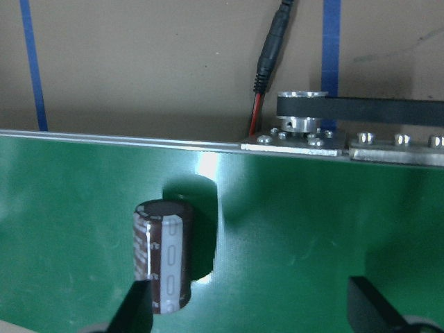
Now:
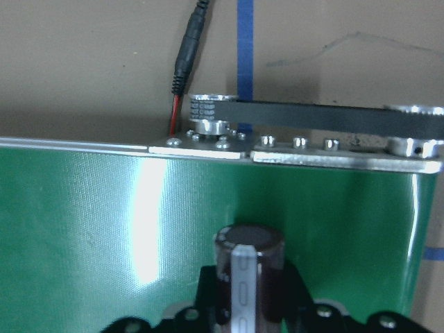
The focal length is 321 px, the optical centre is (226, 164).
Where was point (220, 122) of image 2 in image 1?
[308, 119]
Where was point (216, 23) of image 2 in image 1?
[300, 19]
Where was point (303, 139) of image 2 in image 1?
[406, 137]
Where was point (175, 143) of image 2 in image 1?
[266, 140]
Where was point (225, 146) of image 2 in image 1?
[318, 143]
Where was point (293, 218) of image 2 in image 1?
[394, 219]
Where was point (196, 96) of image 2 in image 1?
[284, 94]
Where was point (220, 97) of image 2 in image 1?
[309, 94]
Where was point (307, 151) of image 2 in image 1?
[413, 149]
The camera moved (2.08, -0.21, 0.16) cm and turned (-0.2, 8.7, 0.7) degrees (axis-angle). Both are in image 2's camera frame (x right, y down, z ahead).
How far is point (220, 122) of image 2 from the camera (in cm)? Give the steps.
In image 1: (308, 119)
Lens distortion: small
Without the rotation = (308, 119) rotated by (0.2, -8.7, -0.7) degrees = (257, 118)
Shift in x = 257 - 220 = 37 px
Pixels from centre = 257 - 226 = 31 px
Depth = (focal length * move right - pixels from centre * move ahead) / shift = (321 * 2.08 - 31 * 0.16) / 37 = (667.68 - 4.96) / 37 = 662.72 / 37 = 17.9 cm
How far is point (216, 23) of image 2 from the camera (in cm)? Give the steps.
In image 1: (300, 19)
Lens distortion: small
Without the rotation = (300, 19) rotated by (0.2, -8.7, -0.7) degrees = (248, 20)
Shift in x = 248 - 216 = 32 px
Pixels from centre = 248 - 226 = 22 px
Depth = (focal length * move right - pixels from centre * move ahead) / shift = (321 * 2.08 - 22 * 0.16) / 32 = (667.68 - 3.52) / 32 = 664.16 / 32 = 20.8 cm
